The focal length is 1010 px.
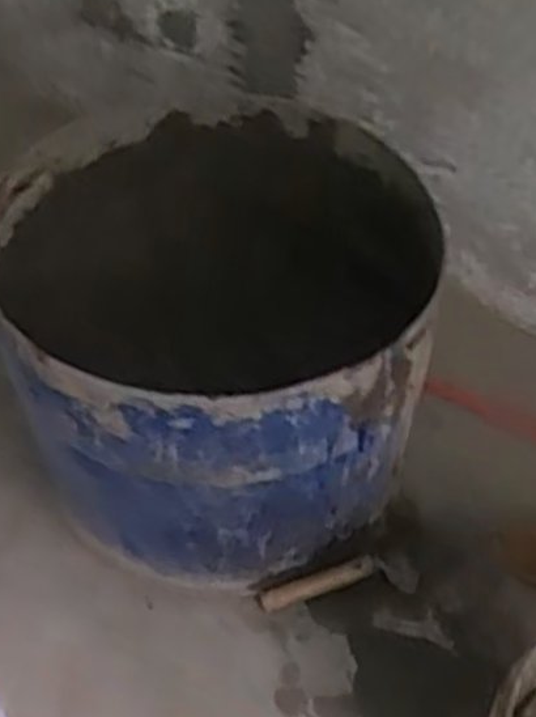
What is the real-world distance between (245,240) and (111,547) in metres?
0.482

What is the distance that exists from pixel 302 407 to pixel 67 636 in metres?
0.522

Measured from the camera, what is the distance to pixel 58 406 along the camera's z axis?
1.164 metres

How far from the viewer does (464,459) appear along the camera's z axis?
155.6 centimetres

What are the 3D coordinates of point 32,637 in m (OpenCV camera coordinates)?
(-0.323, 0.382, 1.372)

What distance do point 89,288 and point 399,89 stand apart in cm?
53.9

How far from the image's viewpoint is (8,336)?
3.854ft

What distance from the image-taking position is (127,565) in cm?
142.4

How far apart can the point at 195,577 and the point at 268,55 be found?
2.603ft

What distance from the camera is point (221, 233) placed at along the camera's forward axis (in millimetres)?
1507

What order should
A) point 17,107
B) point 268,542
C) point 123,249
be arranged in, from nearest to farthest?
point 268,542 < point 123,249 < point 17,107

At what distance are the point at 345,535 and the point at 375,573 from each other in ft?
0.229

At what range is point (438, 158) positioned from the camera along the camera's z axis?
61.61 inches

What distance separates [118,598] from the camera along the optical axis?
1.414 meters

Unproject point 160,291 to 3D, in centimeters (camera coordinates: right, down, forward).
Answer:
(-15.9, -9.7, 154.1)

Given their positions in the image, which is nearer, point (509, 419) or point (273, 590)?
point (273, 590)

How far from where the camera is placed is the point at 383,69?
1494 mm

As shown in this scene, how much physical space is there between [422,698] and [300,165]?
0.773 m

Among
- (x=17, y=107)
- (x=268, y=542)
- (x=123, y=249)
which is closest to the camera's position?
(x=268, y=542)

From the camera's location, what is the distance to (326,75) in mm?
1577

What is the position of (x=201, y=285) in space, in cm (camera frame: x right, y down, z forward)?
(-9.6, -10.5, 152.8)

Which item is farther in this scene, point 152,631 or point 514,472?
point 514,472

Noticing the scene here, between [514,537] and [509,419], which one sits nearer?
[514,537]
